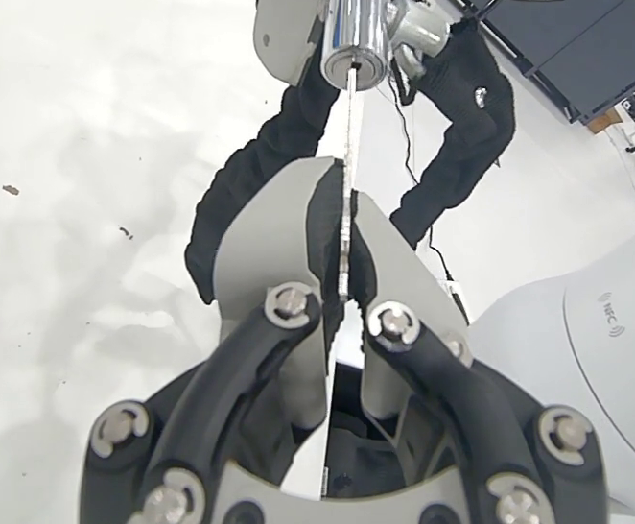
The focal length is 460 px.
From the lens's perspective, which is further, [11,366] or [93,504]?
[11,366]

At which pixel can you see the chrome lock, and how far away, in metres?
(356,18), 0.121 metres

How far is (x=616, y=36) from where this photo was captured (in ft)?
11.461

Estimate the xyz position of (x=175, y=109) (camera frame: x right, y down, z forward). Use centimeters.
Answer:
(-14.2, -15.0, 44.8)

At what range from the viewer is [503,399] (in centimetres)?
7.7

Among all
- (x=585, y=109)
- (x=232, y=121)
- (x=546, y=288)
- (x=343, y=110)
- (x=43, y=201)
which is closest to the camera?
(x=43, y=201)

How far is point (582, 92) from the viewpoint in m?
3.949

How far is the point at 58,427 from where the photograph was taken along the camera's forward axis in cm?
28.1

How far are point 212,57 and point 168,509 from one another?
0.546 meters

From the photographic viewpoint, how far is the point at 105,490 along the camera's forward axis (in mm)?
71

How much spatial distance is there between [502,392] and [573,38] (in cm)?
460.0

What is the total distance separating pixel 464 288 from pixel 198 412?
1.822 metres

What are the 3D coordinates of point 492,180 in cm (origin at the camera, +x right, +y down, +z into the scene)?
(97.7, -44.7, 247.6)

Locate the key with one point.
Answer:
(350, 132)

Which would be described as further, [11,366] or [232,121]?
[232,121]

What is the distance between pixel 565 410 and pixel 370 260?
0.048 meters

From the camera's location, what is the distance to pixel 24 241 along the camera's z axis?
314 mm

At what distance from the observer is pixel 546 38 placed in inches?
145.71

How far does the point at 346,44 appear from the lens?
11.8 cm
